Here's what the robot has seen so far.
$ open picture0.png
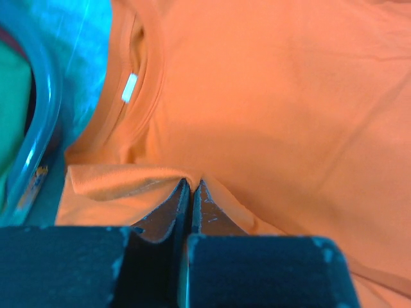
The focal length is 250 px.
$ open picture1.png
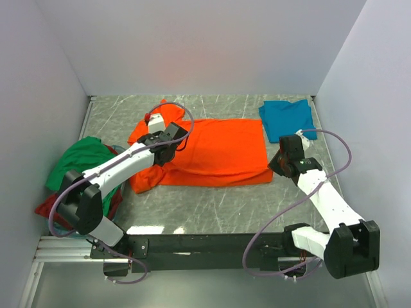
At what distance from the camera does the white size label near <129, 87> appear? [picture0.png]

I'd say 26.9 cm.

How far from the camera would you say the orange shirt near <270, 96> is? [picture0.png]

Estimated at 26.3 cm.

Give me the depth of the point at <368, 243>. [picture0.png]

Close to 26.4 cm.

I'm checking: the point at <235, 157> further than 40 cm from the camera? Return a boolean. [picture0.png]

false

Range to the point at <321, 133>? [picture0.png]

Maybe 26.3 cm.

